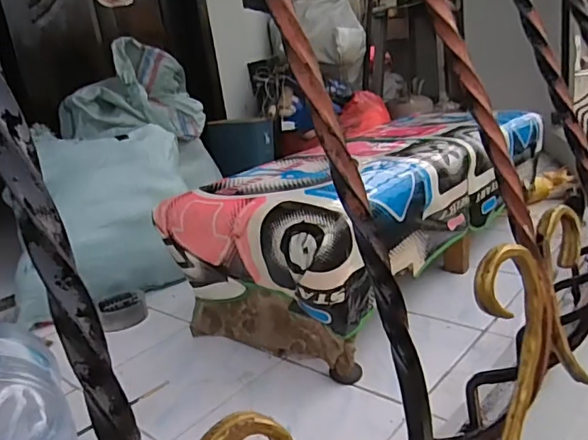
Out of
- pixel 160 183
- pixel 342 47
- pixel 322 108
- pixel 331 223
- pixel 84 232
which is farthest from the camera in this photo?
pixel 342 47

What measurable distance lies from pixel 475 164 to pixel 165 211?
774 millimetres

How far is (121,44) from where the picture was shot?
73.75 inches

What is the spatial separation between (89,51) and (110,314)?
1.201 m

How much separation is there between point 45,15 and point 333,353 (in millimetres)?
1658

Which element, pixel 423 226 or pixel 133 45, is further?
pixel 133 45

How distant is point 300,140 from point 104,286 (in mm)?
1216

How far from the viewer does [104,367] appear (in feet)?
0.551

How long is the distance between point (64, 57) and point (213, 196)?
1286 millimetres

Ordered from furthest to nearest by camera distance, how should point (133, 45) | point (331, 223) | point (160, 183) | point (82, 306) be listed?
1. point (133, 45)
2. point (160, 183)
3. point (331, 223)
4. point (82, 306)

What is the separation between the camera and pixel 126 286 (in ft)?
4.582

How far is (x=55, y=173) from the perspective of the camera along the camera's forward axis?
1.316 metres

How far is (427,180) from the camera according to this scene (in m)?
1.083

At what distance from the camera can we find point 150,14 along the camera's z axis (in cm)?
213.6

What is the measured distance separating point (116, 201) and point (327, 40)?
5.049 ft

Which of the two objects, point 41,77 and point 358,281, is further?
point 41,77

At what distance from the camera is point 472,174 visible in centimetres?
129.4

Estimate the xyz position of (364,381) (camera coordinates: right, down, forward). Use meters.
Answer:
(0.132, 0.303, 0.969)

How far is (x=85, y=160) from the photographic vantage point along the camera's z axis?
139.1 centimetres

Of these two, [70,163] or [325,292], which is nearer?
[325,292]

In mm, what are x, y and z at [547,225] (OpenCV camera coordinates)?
(166, 3, 339)

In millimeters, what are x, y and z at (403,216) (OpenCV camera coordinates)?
(211, -6, 1003)

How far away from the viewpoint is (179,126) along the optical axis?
6.118 feet
